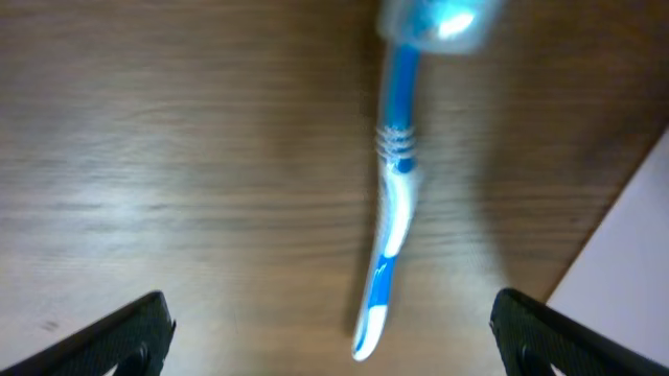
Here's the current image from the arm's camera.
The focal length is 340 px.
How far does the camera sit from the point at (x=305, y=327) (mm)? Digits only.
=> 170
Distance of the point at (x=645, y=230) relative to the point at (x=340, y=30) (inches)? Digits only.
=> 5.1
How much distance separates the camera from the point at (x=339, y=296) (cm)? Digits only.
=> 15.5
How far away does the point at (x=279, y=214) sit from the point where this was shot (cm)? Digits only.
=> 12.6
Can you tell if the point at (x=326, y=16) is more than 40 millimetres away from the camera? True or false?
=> True
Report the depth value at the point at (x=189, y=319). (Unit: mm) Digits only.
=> 167
